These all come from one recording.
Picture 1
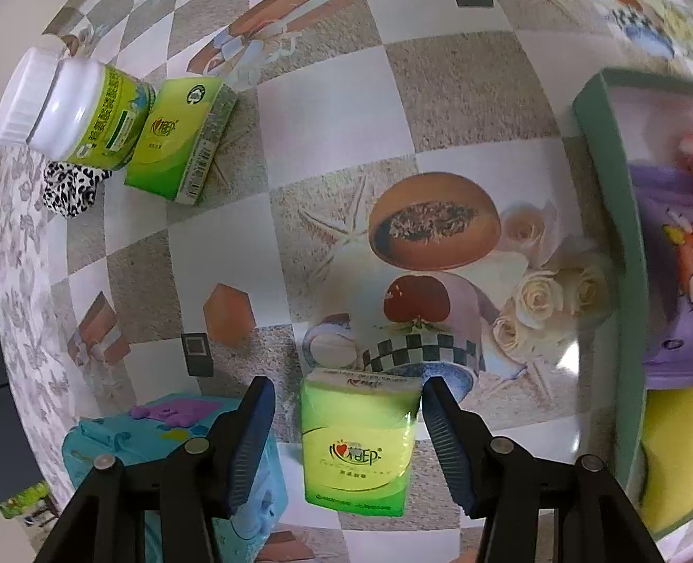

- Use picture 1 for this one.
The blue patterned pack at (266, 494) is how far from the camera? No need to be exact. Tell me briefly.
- Estimated at 126 millimetres.
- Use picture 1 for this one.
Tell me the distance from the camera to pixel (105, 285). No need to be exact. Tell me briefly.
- Maybe 179 millimetres.
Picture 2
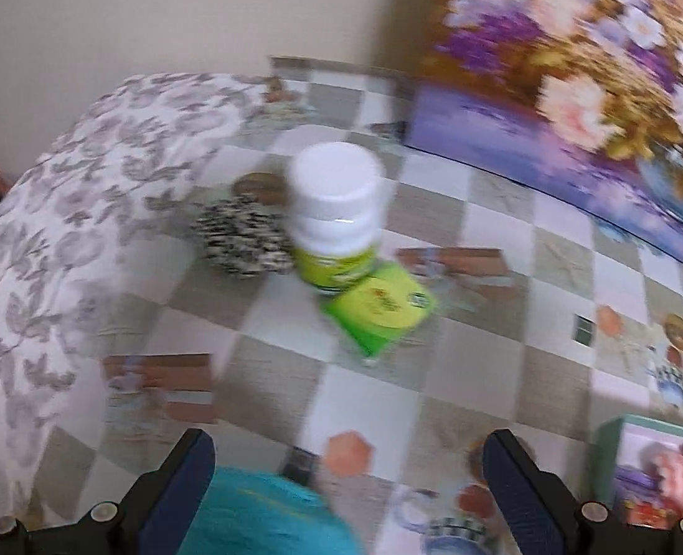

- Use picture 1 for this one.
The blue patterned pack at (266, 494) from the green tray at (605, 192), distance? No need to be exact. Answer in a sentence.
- My estimate is 202 millimetres.
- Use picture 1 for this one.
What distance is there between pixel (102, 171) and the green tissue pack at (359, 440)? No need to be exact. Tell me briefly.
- Best guess: 221 millimetres.
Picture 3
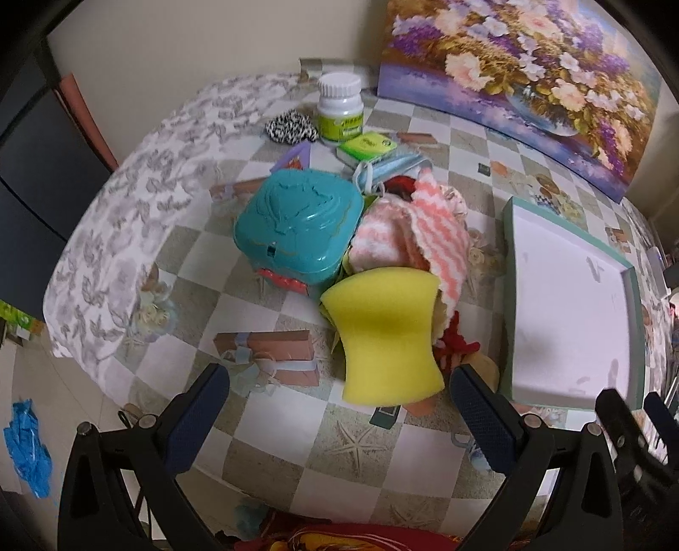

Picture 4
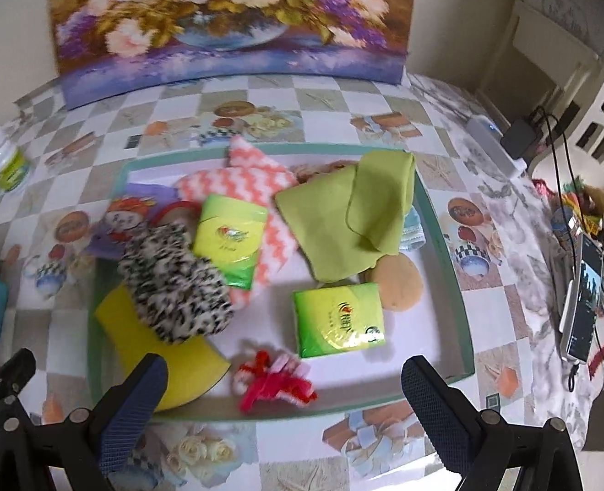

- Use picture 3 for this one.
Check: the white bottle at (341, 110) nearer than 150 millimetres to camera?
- no
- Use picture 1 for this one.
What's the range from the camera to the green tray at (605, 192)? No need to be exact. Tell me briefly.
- Approximately 97 millimetres.
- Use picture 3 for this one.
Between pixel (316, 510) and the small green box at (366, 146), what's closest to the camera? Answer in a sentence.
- The closer one is pixel (316, 510).
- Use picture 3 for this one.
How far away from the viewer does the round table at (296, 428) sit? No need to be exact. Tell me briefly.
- Roughly 194 millimetres.
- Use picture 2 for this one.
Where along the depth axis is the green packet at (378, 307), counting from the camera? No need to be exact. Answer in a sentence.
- The green packet at (378, 307) sits about 247 millimetres away.
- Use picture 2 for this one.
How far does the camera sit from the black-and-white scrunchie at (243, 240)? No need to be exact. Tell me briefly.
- About 268 millimetres from the camera.
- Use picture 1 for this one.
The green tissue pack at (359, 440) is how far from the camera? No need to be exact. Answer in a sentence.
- It's about 110 millimetres away.
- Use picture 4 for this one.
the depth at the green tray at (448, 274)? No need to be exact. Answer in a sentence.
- The depth is 220 millimetres.
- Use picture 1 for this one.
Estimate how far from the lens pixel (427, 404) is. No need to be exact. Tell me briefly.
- Approximately 106 millimetres.
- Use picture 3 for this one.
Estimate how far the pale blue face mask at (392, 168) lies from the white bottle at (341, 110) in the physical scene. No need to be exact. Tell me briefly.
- Around 100 millimetres, point to point.
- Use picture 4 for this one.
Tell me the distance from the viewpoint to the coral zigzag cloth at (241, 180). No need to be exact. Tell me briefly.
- Around 228 millimetres.
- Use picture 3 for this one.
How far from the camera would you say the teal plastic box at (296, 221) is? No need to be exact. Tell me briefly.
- Depth: 164 millimetres.
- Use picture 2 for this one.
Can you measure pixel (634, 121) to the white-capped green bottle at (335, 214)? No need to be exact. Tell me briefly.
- Close to 310 millimetres.
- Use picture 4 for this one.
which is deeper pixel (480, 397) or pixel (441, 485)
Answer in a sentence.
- It's pixel (480, 397).
